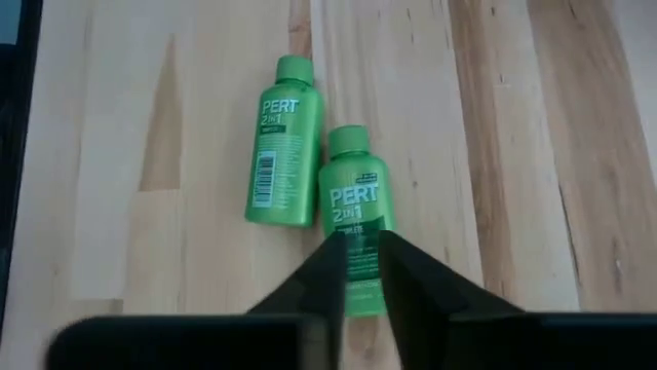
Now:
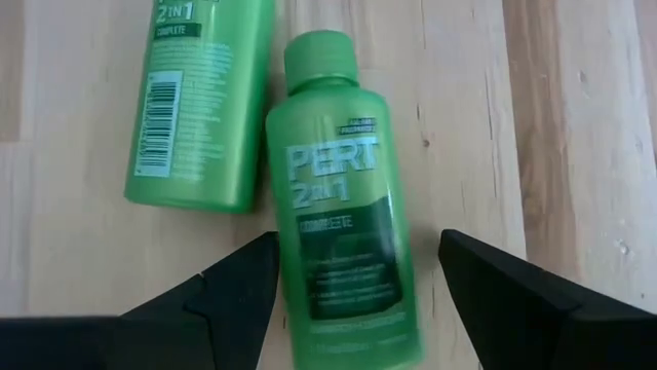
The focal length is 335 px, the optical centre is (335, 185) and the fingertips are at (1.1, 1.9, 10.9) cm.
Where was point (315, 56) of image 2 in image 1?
[345, 140]
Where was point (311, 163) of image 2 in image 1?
[342, 198]
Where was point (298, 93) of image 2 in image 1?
[335, 159]
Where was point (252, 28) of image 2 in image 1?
[311, 125]
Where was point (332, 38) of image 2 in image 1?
[355, 130]
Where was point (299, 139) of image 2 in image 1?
[336, 185]
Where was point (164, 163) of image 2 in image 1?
[268, 200]
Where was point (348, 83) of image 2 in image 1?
[363, 153]
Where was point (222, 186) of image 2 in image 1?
[297, 212]
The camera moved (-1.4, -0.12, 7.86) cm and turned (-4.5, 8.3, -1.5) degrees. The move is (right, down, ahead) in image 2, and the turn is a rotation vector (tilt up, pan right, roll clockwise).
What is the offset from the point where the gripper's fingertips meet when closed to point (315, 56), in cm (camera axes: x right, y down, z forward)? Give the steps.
Match in image 1: (345, 140)
Lens distortion: small
Corrected for the turn = (345, 140) rotated by (4.5, -8.3, 1.5) degrees = (298, 112)
Shift in y = 112 - 56 = 56 px
Pixels from centre = 112 - 185 = -73 px
Depth = (focal length * move down - pixels from centre * move ahead) / shift = (335 * (-0.12) - (-73) * 7.86) / 56 = (-40.2 - (-573.78)) / 56 = 533.58 / 56 = 9.5 cm
Right of the camera = (x - centre x) * depth / focal length = (315 - 335) * 9.5 / 335 = -0.6 cm
Down from the camera = (y - centre y) * depth / focal length = (56 - 185) * 9.5 / 335 = -3.7 cm
From the fingertips = (right, down, depth) - fingertips = (-0.6, -3.7, 9.5) - (1.1, 1.9, 10.9) = (-1.7, -5.6, -1.4) cm
Would the fingertips close on that exact spot? no
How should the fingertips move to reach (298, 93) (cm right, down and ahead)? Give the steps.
Match in image 1: (335, 159)
Lens distortion: small
Corrected for the turn = (335, 159) rotated by (4.5, -8.3, 1.5) degrees = (287, 131)
Shift in y = 131 - 93 = 38 px
Pixels from centre = 131 - 185 = -54 px
Depth = (focal length * move down - pixels from centre * move ahead) / shift = (335 * (-0.12) - (-54) * 7.86) / 38 = (-40.2 - (-424.44)) / 38 = 384.24 / 38 = 10.1 cm
Right of the camera = (x - centre x) * depth / focal length = (298 - 335) * 10.1 / 335 = -1.1 cm
Down from the camera = (y - centre y) * depth / focal length = (93 - 185) * 10.1 / 335 = -2.8 cm
From the fingertips = (right, down, depth) - fingertips = (-1.1, -2.8, 10.1) - (1.1, 1.9, 10.9) = (-2.2, -4.7, -0.8) cm
Would the fingertips close on that exact spot? no
